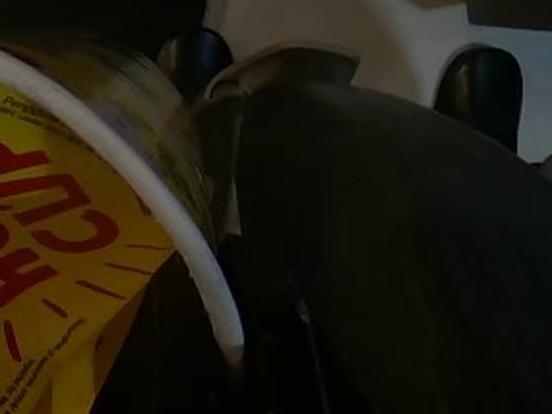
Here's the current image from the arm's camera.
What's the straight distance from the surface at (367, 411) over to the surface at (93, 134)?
3.6 cm

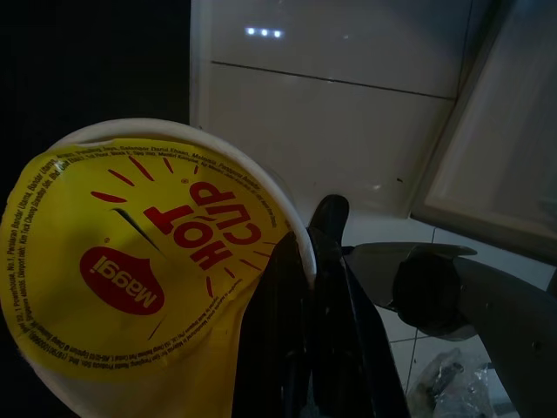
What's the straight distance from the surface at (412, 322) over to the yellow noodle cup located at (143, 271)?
34.6 cm

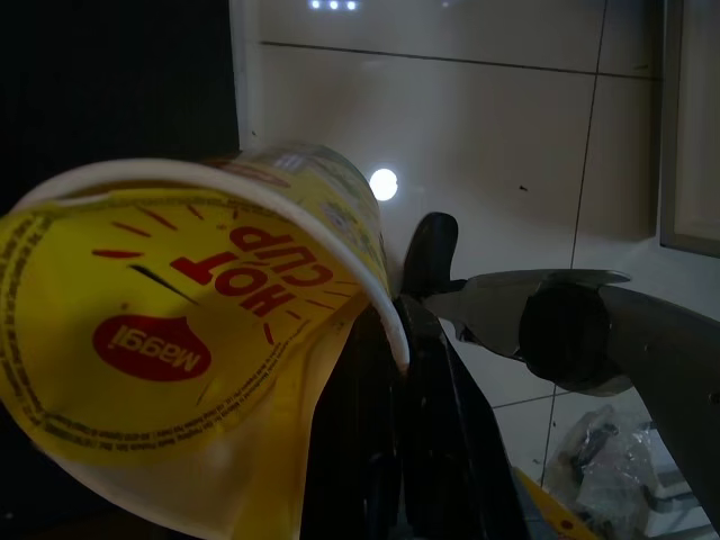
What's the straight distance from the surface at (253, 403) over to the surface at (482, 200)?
63.3 cm

